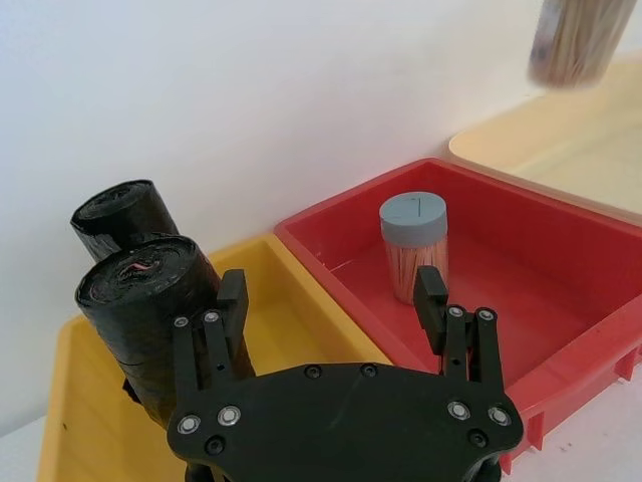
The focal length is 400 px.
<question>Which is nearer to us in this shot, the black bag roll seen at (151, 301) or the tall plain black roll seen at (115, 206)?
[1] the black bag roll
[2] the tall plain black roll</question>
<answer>1</answer>
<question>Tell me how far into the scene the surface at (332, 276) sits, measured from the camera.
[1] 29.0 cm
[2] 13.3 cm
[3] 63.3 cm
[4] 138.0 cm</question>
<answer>1</answer>
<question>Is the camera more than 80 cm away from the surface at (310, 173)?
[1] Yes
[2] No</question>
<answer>2</answer>
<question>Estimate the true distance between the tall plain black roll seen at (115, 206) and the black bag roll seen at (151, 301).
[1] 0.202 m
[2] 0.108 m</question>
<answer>2</answer>
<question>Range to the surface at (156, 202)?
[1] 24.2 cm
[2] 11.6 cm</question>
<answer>1</answer>
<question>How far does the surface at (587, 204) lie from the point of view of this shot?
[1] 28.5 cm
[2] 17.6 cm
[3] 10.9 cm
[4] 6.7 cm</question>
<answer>1</answer>
